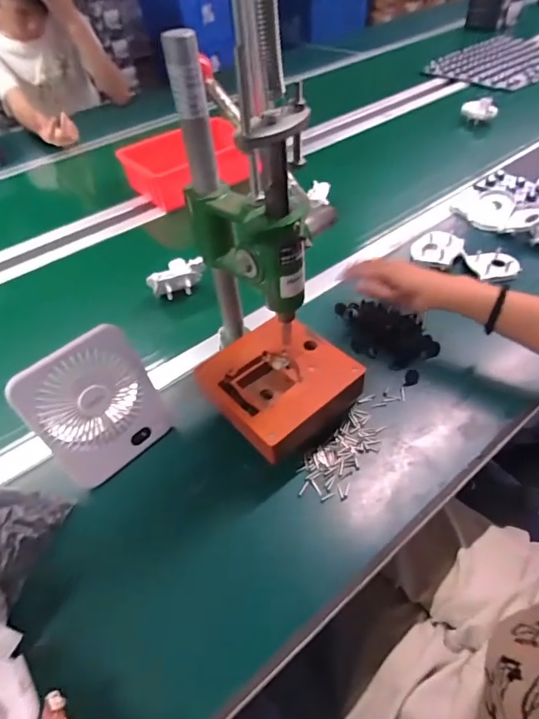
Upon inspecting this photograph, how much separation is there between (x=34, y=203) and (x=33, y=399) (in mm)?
1063

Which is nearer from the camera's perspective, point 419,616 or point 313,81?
point 419,616

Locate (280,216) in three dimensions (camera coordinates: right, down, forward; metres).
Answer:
(0.010, -0.123, 0.365)

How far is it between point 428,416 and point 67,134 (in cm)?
119.1

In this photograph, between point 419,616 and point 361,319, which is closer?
point 419,616

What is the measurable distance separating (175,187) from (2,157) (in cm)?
71.4

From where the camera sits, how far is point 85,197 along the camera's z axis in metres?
1.313

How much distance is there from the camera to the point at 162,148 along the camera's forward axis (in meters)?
0.950

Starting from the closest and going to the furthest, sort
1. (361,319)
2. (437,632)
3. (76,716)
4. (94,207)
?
(76,716) → (437,632) → (361,319) → (94,207)

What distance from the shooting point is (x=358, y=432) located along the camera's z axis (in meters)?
0.521

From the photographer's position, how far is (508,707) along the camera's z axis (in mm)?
311

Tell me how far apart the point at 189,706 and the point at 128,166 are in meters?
0.988

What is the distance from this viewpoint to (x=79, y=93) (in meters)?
1.511

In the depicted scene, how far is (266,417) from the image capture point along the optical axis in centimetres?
46.6

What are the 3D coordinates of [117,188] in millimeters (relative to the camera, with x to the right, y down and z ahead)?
(-461, -516, 1286)

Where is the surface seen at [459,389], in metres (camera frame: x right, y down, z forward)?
(0.250, 0.039, 0.559)

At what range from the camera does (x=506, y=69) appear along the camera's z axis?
1300mm

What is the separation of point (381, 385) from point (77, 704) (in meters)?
0.463

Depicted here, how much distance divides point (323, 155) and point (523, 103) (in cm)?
60.4

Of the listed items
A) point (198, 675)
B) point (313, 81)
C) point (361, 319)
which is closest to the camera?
point (198, 675)

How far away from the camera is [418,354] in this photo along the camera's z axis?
588mm

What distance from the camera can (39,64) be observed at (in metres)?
1.355
